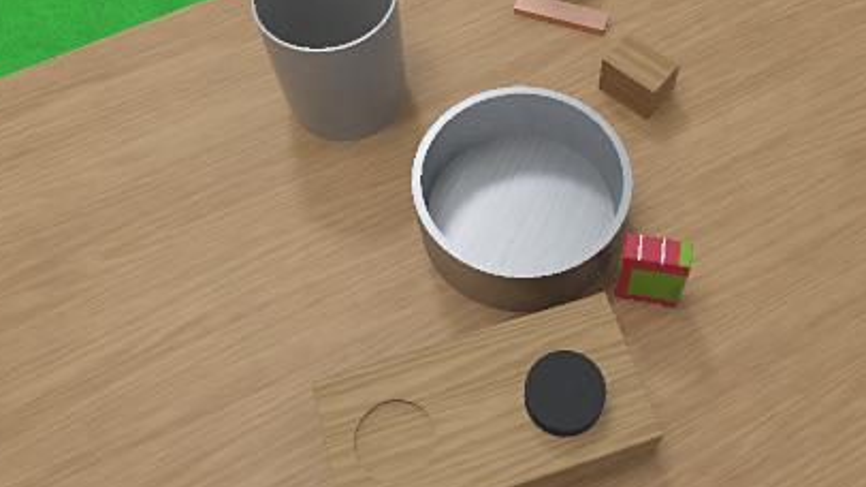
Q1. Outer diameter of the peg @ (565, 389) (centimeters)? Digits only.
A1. 4.2

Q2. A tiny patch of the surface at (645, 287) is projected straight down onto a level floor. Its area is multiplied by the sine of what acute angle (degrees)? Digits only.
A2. 0

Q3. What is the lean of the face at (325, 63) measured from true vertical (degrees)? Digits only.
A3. 0

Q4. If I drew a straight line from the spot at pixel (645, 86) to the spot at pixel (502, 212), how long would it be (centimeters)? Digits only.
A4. 12.1

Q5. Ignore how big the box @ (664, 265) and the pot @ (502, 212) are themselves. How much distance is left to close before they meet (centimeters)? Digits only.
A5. 0.6

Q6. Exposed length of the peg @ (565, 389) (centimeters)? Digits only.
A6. 1.3

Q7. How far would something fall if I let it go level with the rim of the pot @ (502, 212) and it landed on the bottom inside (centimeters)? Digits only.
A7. 4.6

